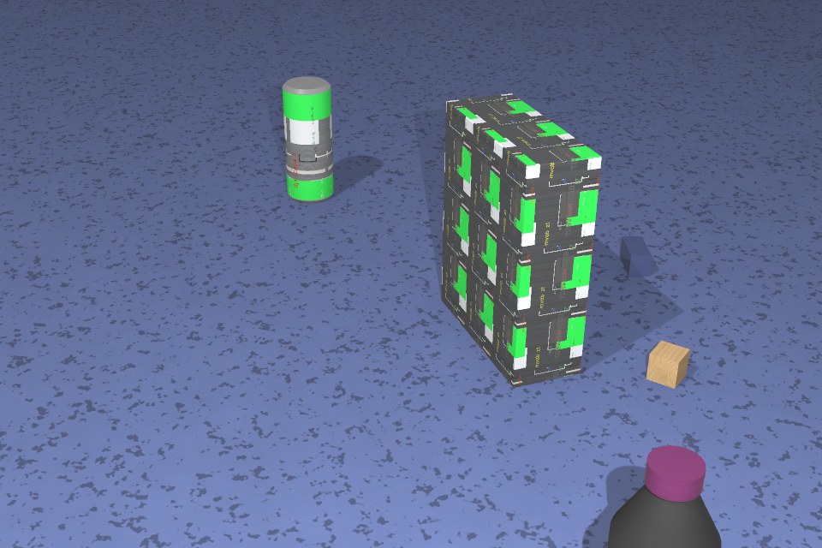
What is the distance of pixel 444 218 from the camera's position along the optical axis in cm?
98.0

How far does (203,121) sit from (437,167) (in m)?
0.351

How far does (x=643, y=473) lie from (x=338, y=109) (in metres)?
0.843

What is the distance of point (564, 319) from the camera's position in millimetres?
881

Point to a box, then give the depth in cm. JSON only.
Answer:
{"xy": [518, 235], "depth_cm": 83.6}

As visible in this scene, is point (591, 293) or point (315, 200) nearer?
point (591, 293)

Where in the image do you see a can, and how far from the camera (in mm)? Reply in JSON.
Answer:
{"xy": [308, 139], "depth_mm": 1180}

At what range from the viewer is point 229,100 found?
1.528 m

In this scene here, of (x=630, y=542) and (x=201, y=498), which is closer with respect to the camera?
(x=630, y=542)

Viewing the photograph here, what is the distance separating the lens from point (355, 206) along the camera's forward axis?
3.978 ft

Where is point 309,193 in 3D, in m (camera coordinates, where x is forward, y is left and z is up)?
(1.211, 0.114, 0.090)

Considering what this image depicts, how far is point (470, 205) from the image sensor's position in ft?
3.011

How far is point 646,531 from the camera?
1.825ft

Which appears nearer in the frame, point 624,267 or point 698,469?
point 698,469

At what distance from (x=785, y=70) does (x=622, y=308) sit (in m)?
0.843

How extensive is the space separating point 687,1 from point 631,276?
1164 mm

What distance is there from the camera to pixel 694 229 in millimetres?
1169

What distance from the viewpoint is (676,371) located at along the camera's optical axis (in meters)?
0.889

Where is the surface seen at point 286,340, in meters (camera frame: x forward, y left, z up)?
(0.959, 0.111, -0.059)
